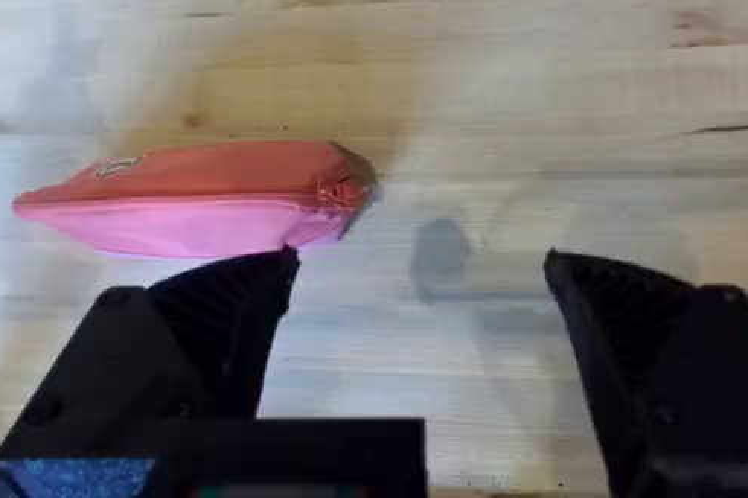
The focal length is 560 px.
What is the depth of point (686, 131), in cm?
39.6
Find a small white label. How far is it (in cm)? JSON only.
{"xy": [118, 165], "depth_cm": 39.4}
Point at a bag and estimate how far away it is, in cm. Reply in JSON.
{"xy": [220, 200], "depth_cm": 35.3}
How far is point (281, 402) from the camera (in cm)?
43.8
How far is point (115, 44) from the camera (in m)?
0.460
